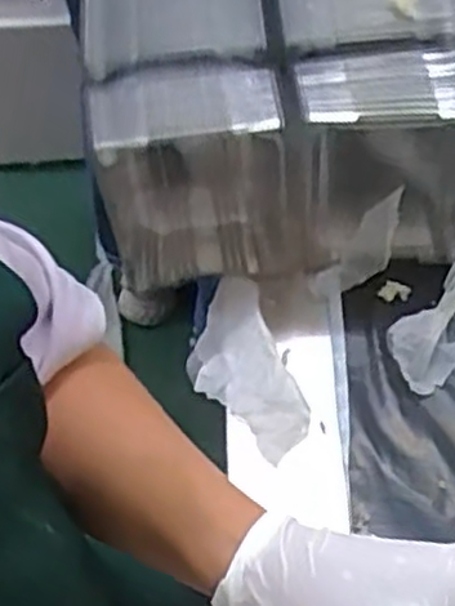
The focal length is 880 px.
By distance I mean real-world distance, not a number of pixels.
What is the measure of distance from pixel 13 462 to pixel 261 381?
0.875 feet

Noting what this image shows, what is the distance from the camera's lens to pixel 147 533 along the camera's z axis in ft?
1.12

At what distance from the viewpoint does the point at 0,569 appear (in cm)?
28.6

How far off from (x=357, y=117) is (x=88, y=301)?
20.4cm

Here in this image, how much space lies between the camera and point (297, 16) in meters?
0.59

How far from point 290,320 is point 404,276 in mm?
84

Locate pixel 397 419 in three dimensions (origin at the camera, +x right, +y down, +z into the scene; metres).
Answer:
(0.107, 0.073, 0.546)

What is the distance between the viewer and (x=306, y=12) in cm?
59.0

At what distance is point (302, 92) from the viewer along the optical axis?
0.54 metres

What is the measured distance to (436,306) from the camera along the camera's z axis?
58.0 centimetres

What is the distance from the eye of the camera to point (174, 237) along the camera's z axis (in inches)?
25.65

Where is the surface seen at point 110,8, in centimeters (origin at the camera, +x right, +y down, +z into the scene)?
(-7.1, -18.1, 61.0)

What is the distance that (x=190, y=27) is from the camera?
0.60m

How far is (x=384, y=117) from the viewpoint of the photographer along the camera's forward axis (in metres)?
0.53

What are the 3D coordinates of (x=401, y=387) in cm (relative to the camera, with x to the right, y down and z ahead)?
(11.1, 5.4, 55.5)

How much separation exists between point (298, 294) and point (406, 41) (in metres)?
0.17
